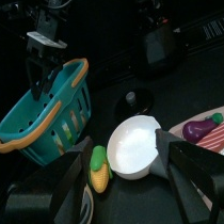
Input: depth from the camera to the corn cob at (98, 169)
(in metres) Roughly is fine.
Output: Looks like 0.33 metres.
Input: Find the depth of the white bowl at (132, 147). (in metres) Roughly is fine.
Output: It's roughly 0.35 metres from the lens.
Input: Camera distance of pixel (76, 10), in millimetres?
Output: About 687 millimetres from the camera.
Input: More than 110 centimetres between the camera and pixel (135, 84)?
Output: no
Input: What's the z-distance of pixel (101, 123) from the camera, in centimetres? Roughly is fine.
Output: It's about 47 centimetres away.
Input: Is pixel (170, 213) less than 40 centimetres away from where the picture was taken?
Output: yes
